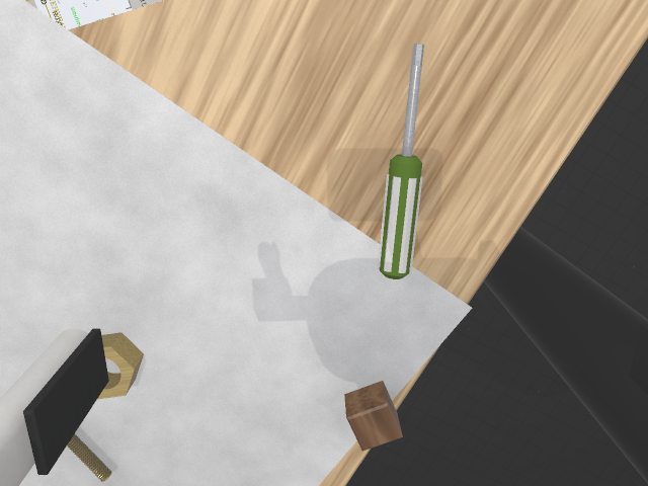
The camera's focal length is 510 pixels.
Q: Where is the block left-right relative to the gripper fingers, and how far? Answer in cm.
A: Something like 2.0 centimeters to the right.
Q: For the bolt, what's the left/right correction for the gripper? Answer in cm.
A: My estimate is 15.1 centimeters to the left.
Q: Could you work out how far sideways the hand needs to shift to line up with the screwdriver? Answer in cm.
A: Something like 3.3 centimeters to the right.
